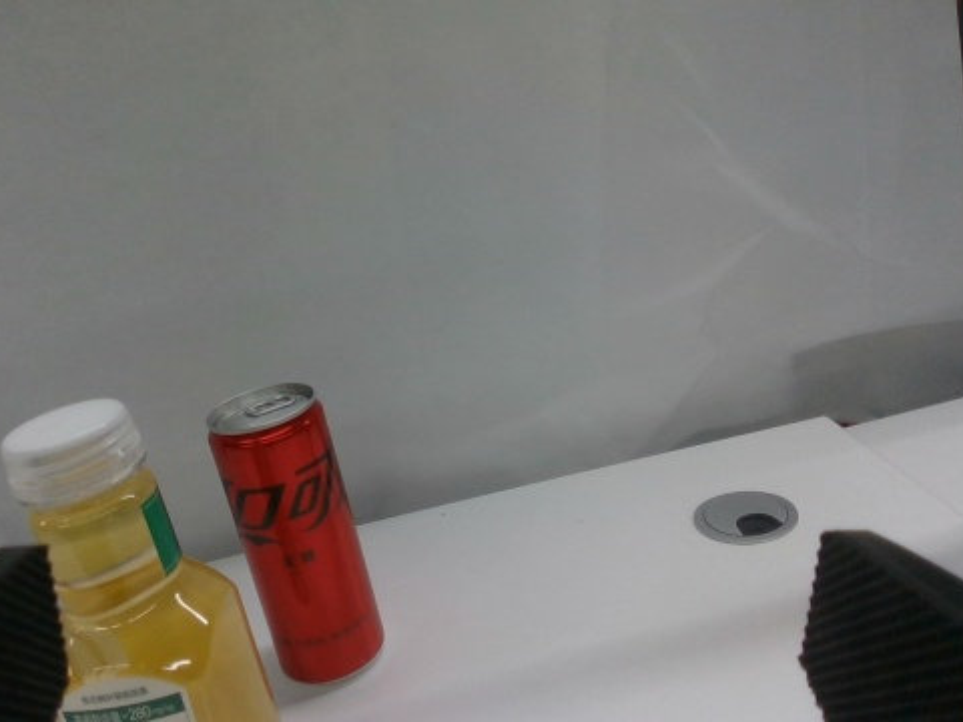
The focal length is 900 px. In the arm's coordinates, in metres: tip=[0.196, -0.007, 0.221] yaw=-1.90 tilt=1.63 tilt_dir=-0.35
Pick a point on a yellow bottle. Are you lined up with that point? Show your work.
Yellow bottle: at (141, 604)
Where the gripper would land if it went straight down: below the picture
Error right in the picture ≈ -0.106 m
Error up in the picture ≈ 0.151 m
Picture right, in the arm's axes = (cos(yaw), sin(yaw)) = (cos(-1.90), sin(-1.90)) = (-0.323, -0.946)
Picture up, in the arm's axes = (-sin(yaw), cos(yaw)) = (0.946, -0.323)
Move = error right * picture right + error up * picture up = -0.106 * (-0.323, -0.946) + 0.151 * (0.946, -0.323) = (0.177, 0.052) m
New position = tip + move = (0.196, -0.007) + (0.177, 0.052) = (0.373, 0.045) m
Length of the move = sqrt(0.177^2 + 0.052^2) = 0.184 m
Lined up (within 0.02 m)? 0.184 >= 0.02, so no
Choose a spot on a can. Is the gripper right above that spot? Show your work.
Can: at (297, 530)
Where the gripper would land if it went straight down: below the picture
Error right in the picture ≈ -0.082 m
Error up in the picture ≈ 0.285 m
Picture right, in the arm's axes = (cos(yaw), sin(yaw)) = (cos(-1.90), sin(-1.90)) = (-0.323, -0.946)
Picture up, in the arm's axes = (-sin(yaw), cos(yaw)) = (0.946, -0.323)
Move = error right * picture right + error up * picture up = -0.082 * (-0.323, -0.946) + 0.285 * (0.946, -0.323) = (0.296, -0.014) m
New position = tip + move = (0.196, -0.007) + (0.296, -0.014) = (0.492, -0.021) m
Length of the move = sqrt(0.296^2 + (-0.014)^2) = 0.296 m
Lined up (within 0.02 m)? 0.296 >= 0.02, so no
